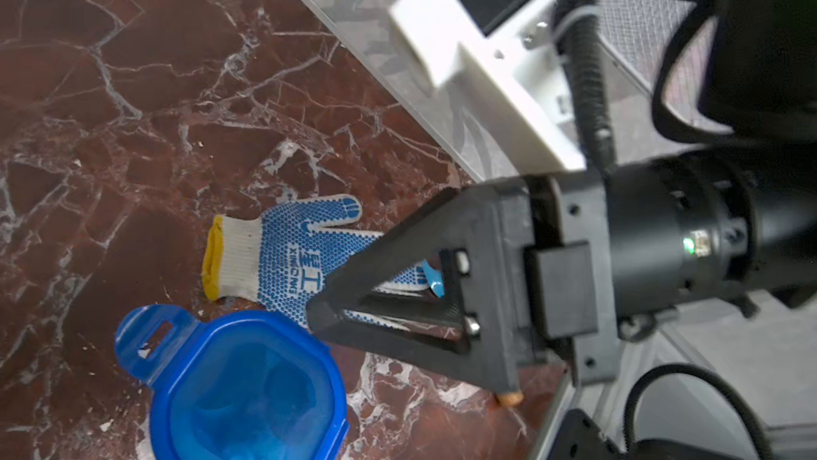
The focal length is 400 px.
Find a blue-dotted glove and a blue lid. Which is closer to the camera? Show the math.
Blue-dotted glove: pixel (274, 257), depth ~ 36.6 cm
Blue lid: pixel (250, 403), depth ~ 17.8 cm
Depths: 17.8 < 36.6
Closer to the camera: blue lid
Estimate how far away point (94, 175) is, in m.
0.339
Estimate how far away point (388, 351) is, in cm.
15.4
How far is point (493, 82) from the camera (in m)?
0.137
